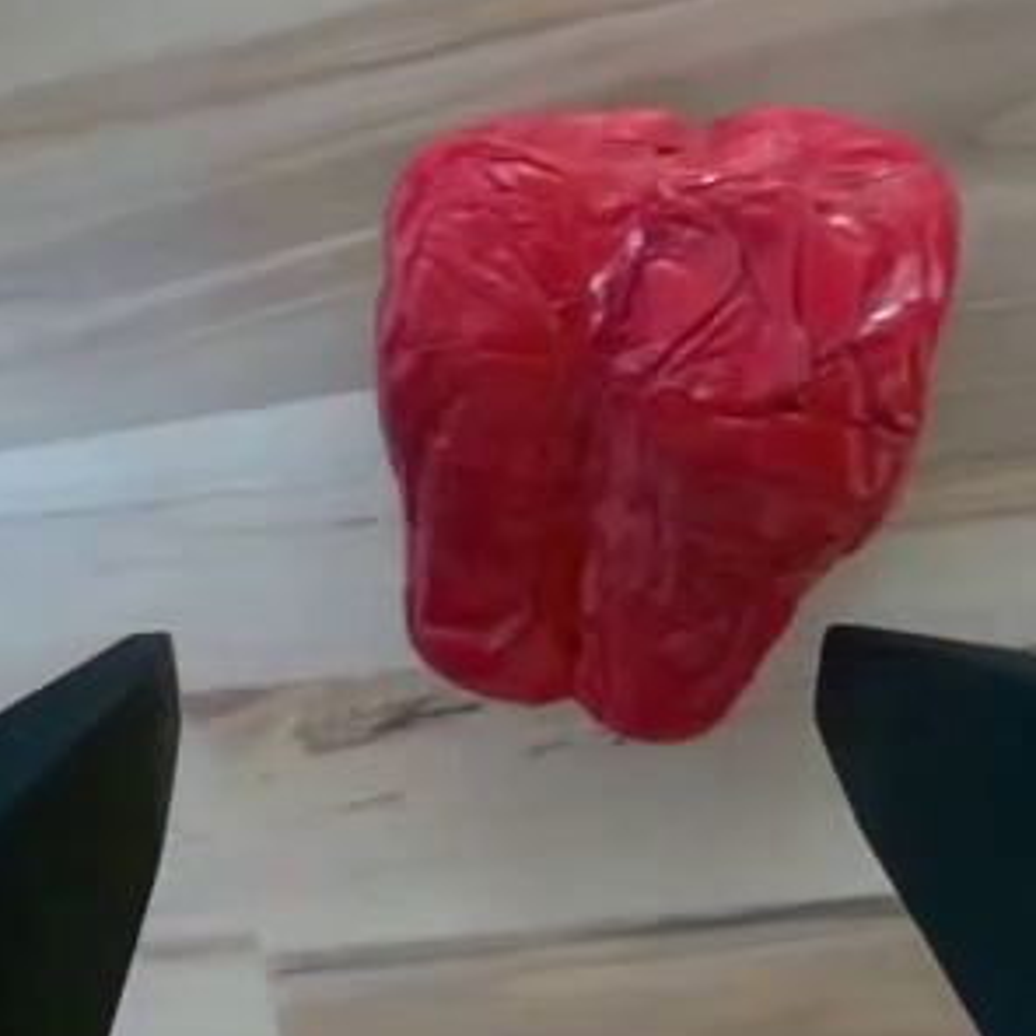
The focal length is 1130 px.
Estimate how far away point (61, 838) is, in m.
0.077
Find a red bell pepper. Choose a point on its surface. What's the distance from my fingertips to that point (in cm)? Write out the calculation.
Where the fingertips would meet: at (505, 674), depth ≈ 10.9 cm
Red bell pepper: at (666, 463), depth ≈ 10.8 cm
Ahead = object depth - fingertip depth = 10.8 - 10.9 = -0.1 cm
Right of the fingertips ≈ 1.5 cm
Down from the fingertips ≈ -2.0 cm
Straight-line distance = √(ahead² + right² + down²) = √((-0.1)² + 1.5² + (-2.0)²) = 2.5 cm
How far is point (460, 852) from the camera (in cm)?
18.4
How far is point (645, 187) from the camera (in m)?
0.106
